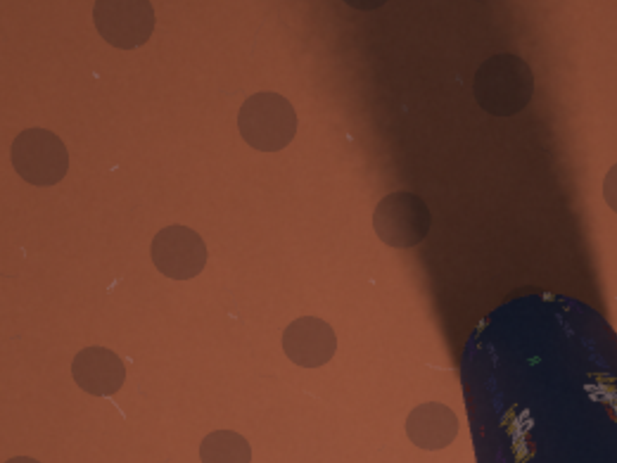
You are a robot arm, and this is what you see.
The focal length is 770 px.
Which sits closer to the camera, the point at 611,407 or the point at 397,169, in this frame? It's the point at 611,407.
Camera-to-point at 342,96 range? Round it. Somewhere near 0.24 m.
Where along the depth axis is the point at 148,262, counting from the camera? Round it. Depth: 0.26 m.
